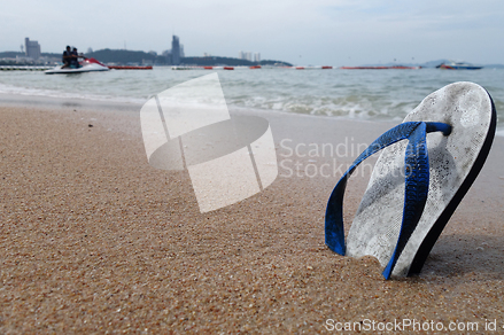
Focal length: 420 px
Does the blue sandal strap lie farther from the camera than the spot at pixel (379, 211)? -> no
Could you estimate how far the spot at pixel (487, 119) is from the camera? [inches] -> 14.6
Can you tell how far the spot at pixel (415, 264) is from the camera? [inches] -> 15.0
